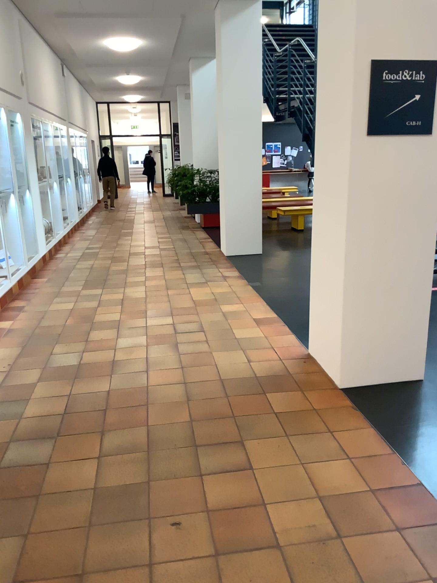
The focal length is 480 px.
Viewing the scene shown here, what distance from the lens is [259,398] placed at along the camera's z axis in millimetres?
3074

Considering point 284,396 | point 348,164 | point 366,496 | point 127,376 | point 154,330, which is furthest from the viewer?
point 154,330

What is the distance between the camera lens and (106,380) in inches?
133

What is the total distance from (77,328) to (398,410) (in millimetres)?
2909

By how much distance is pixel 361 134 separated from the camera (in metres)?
2.79

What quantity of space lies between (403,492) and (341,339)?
3.58 feet

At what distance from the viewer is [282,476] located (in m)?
2.31

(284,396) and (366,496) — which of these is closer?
(366,496)

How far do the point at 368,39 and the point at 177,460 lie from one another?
8.28 feet

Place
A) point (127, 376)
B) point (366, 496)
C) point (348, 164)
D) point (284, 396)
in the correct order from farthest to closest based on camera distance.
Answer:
point (127, 376) > point (284, 396) > point (348, 164) > point (366, 496)

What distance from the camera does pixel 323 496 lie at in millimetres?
2166

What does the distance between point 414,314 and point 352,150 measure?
1.14m

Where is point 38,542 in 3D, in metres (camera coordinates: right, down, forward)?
(-0.73, 1.05, 1.97)

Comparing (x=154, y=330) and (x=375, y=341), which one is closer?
(x=375, y=341)

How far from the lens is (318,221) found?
329 cm

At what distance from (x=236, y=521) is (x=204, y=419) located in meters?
0.86

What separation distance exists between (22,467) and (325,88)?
2.74m

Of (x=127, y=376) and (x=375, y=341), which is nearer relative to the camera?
(x=375, y=341)

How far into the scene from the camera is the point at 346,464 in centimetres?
239

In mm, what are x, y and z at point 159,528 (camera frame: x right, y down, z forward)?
(-243, 1014, 2010)

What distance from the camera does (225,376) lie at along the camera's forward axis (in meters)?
3.40

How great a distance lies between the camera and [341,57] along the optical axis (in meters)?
2.81

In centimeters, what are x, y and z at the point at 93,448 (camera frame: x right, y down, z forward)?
(-67, 88, 258)
